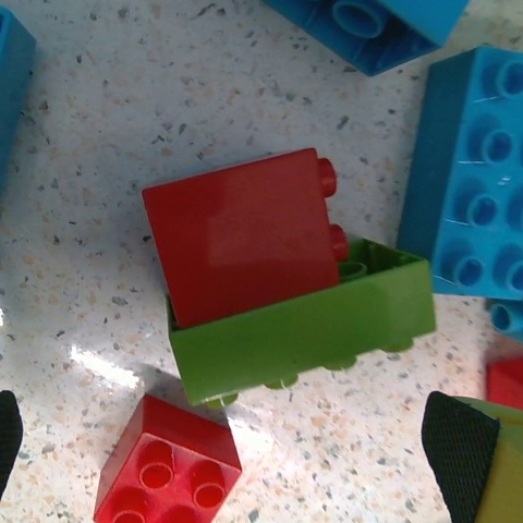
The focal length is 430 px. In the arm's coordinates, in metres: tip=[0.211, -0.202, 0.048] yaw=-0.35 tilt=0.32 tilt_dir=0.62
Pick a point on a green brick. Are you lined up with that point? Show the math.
Green brick: pixel (303, 327)
Where the gripper would land: (216, 400)
Gap right in the image ≈ 0.020 m
Gap up in the image ≈ 0.018 m
Image right, in the arm's axes = (cos(yaw), sin(yaw)) = (cos(-0.35), sin(-0.35)) = (0.939, -0.343)
Image up, in the arm's axes = (-sin(yaw), cos(yaw)) = (0.343, 0.939)
Move = gap right * image right + gap up * image up = 0.020 * (0.939, -0.343) + 0.018 * (0.343, 0.939) = (0.025, 0.010) m
Goal = tip + move = (0.211, -0.202) + (0.025, 0.010) = (0.236, -0.192) m
Distance to move = sqrt(0.025^2 + 0.010^2) = 0.027 m
Lined up (within 0.02 m)? 0.027 >= 0.02, so no
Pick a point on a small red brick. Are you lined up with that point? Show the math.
Small red brick: pixel (167, 463)
Where the gripper would land: (216, 400)
Gap right in the image ≈ -0.011 m
Gap up in the image ≈ -0.022 m
Image right, in the arm's axes = (cos(yaw), sin(yaw)) = (cos(-0.35), sin(-0.35)) = (0.939, -0.343)
Image up, in the arm's axes = (-sin(yaw), cos(yaw)) = (0.343, 0.939)
Move = gap right * image right + gap up * image up = -0.011 * (0.939, -0.343) + (-0.022) * (0.343, 0.939) = (-0.018, -0.017) m
Goal = tip + move = (0.211, -0.202) + (-0.018, -0.017) = (0.193, -0.219) m
Distance to move = sqrt((-0.018)^2 + (-0.017)^2) = 0.025 m
Lined up (within 0.02 m)? 0.025 >= 0.02, so no
